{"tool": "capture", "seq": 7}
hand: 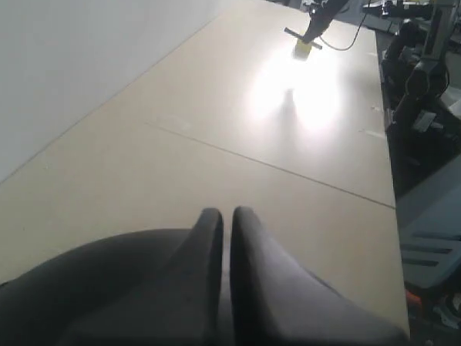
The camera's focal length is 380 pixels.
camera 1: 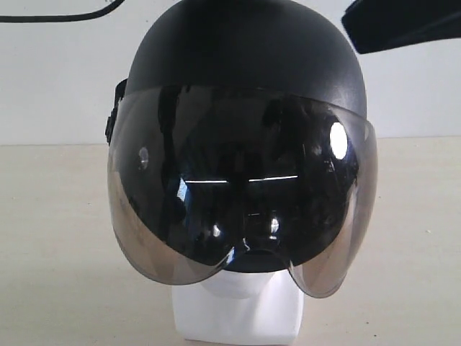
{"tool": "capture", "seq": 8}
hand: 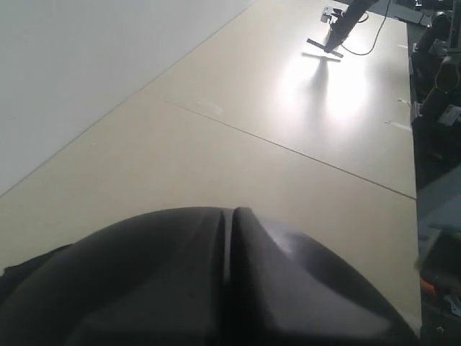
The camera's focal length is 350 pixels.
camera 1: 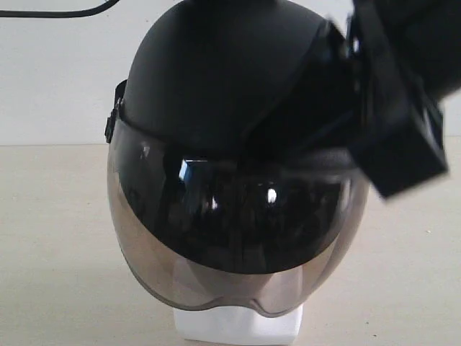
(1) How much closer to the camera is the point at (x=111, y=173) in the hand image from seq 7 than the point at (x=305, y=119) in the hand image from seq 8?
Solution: 193mm.
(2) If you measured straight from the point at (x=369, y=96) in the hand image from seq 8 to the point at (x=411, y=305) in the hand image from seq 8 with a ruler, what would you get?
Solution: About 634mm.
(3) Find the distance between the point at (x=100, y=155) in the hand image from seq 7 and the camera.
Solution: About 718mm.
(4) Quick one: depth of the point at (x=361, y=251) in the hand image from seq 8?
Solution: About 606mm.
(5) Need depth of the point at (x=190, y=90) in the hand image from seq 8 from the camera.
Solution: About 882mm.
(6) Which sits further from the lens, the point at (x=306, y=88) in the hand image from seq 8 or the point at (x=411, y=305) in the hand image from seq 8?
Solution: The point at (x=306, y=88) in the hand image from seq 8.
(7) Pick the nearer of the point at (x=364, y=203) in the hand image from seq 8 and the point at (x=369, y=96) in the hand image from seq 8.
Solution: The point at (x=364, y=203) in the hand image from seq 8.
